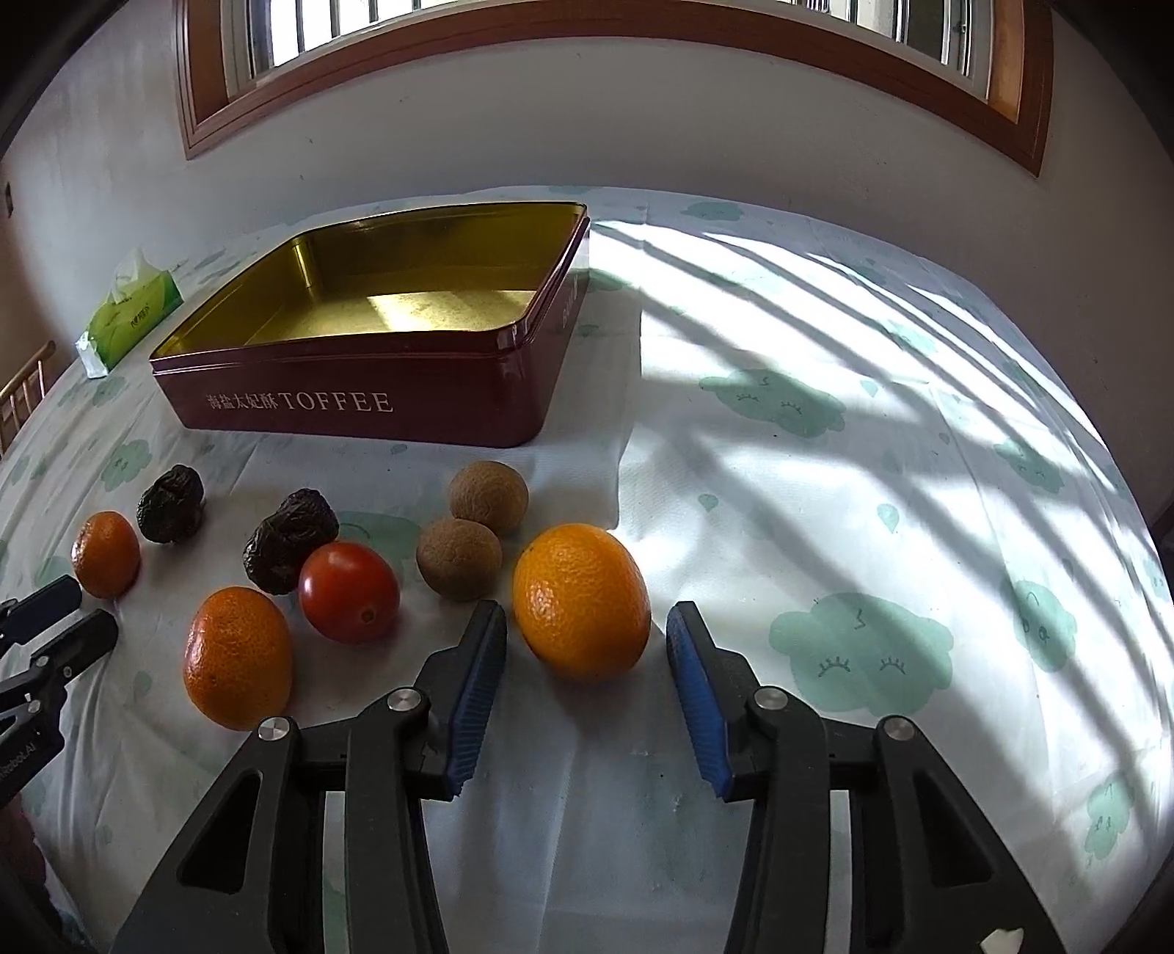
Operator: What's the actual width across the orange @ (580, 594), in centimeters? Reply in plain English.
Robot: From the image, the width of the orange @ (580, 594) is estimated at 3.2 centimetres.
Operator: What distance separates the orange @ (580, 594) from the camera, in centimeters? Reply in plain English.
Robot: The camera sees the orange @ (580, 594) at a depth of 10.2 centimetres.
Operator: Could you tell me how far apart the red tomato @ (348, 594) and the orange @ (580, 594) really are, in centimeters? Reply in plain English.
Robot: distance from the red tomato @ (348, 594) to the orange @ (580, 594) is roughly 6.2 centimetres
